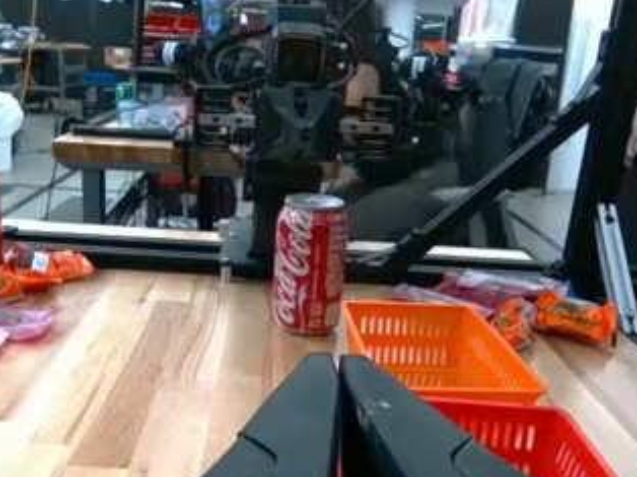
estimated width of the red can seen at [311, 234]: 6 centimeters
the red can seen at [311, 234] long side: 13 centimeters
